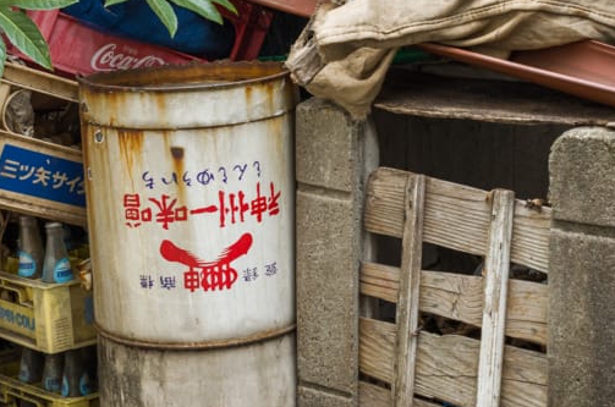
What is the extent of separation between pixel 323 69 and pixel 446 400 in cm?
117

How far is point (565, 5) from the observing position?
166 inches

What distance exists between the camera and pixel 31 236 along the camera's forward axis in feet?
18.3

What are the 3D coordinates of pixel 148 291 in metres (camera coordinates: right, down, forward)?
(-0.56, 0.31, 4.95)

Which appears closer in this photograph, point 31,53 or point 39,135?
point 31,53

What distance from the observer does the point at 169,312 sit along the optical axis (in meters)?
4.96

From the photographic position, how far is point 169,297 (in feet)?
16.2

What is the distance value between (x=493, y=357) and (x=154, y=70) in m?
1.65

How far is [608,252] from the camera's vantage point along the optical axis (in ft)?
13.7

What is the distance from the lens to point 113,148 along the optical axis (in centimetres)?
487

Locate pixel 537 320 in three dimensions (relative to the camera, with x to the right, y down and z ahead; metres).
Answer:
(0.72, 0.36, 4.45)

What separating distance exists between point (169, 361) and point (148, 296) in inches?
9.7

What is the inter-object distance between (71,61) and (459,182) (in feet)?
5.15

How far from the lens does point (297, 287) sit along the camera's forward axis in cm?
509

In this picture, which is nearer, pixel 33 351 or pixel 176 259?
pixel 176 259

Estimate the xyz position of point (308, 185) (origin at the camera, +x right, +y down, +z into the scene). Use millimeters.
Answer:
(4, -65, 4977)

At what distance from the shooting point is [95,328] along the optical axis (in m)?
5.40

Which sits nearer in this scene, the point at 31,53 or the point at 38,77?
the point at 31,53

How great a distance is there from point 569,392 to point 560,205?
22.7 inches

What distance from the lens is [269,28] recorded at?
234 inches

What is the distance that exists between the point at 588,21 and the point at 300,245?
1.38m
